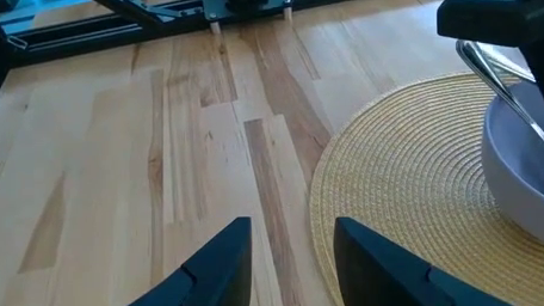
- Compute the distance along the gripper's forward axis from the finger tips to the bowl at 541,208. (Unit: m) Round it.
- 0.11 meters.
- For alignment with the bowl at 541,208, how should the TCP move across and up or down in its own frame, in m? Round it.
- Right: 0.15 meters and down: 0.05 meters.
